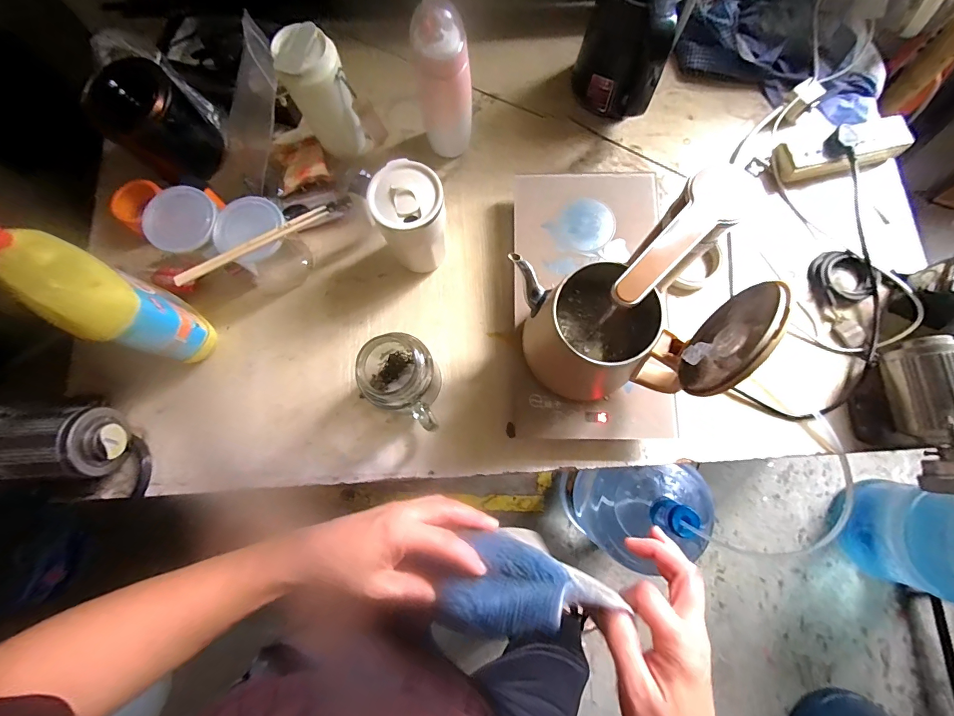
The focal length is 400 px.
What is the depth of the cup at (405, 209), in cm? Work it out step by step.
Endpoints: (409, 160), (409, 270)
Physical span ~ 14.4 cm
Span in pixels = 270 - 160 = 110 px
Depth = focal length * physical span / span in pixels = 400 * 14.4 / 110 = 52.4 cm
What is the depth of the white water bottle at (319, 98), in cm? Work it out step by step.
Endpoints: (294, 23), (340, 158)
Physical span ~ 19.4 cm
Span in pixels = sqrt((340 - 294)**2 + (158 - 23)**2) = 143 px
Depth = focal length * physical span / span in pixels = 400 * 19.4 / 143 = 54.3 cm
